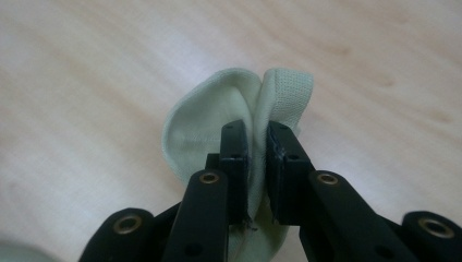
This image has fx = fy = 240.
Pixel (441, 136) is 0 mm above the work surface.
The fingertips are 49 mm off the work surface.
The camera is 157 mm above the work surface.
